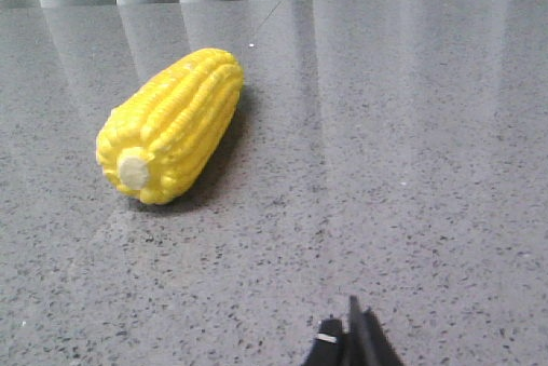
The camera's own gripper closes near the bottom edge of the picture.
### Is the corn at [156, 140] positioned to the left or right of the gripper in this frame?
Left, as far as I can tell.

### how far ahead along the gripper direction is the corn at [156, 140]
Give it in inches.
The corn at [156, 140] is 5.7 in ahead.

